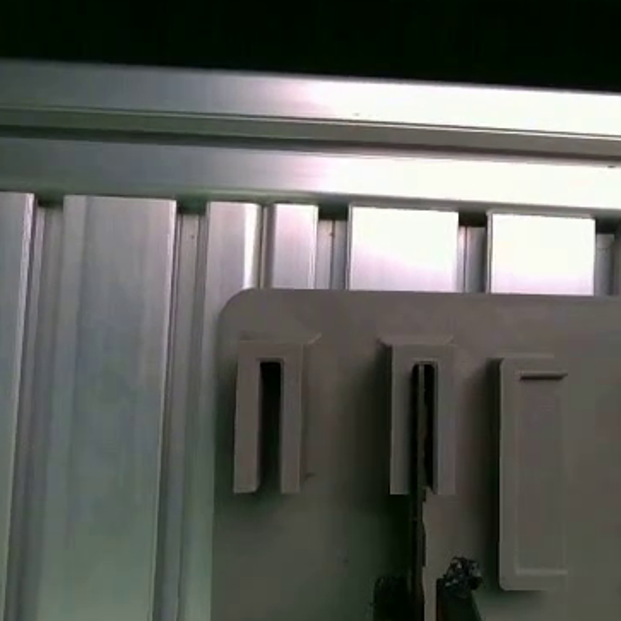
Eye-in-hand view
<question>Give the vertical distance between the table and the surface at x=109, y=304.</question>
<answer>about 0 mm</answer>
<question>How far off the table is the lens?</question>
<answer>about 188 mm</answer>
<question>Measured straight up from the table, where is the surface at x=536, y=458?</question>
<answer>about 15 mm</answer>
